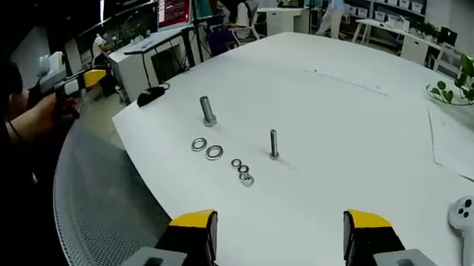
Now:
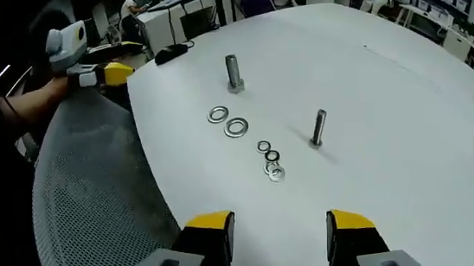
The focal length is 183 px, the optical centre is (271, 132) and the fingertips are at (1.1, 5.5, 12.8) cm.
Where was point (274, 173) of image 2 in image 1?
[246, 180]
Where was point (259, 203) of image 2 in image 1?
[237, 203]
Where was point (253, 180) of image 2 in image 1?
[230, 188]
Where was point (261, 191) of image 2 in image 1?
[237, 194]
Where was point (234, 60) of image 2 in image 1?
[207, 100]
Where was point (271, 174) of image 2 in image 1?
[244, 181]
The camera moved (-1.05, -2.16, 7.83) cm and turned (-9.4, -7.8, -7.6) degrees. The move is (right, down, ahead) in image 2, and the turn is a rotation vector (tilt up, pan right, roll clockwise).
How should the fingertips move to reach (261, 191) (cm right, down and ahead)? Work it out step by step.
Same point in image 1: (237, 194)
Lens distortion: too large to triangulate
Estimated depth ~ 20.0 cm
Right of the camera ~ -1.1 cm
Down from the camera ~ 6.6 cm
Offset = (right, down, depth) - fingertips = (-1.1, 6.6, 20.0) - (1.1, 5.5, 12.8) = (-2.2, 1.1, 7.2) cm
Between the fingers? no
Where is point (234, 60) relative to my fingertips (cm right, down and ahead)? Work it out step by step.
Same point in image 1: (207, 100)
Lens distortion: small
Without the rotation = (207, 100) rotated by (9.4, 7.8, 7.6) degrees = (238, 63)
Disparity in x = 238 - 234 = 4 px, too small to triangulate
Estimated depth ~ 27.5 cm
Right of the camera ~ -5.9 cm
Down from the camera ~ -11.8 cm
Offset = (right, down, depth) - fingertips = (-5.9, -11.8, 27.5) - (1.1, 5.5, 12.8) = (-7.0, -17.3, 14.7) cm
Between the fingers? no
